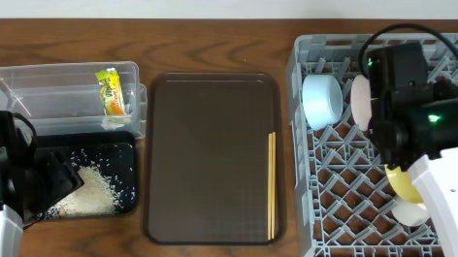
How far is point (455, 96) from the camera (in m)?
0.579
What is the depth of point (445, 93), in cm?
58.7
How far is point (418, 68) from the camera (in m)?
0.511
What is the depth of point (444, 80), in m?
0.584
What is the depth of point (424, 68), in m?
0.511
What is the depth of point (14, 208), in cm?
49.3
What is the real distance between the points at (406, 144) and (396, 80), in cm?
8.5
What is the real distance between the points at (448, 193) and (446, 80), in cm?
22.0
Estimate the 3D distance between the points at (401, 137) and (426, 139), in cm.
2.5
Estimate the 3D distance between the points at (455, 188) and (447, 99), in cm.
20.1
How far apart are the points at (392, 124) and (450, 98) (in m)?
0.168
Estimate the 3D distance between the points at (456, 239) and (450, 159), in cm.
8.0
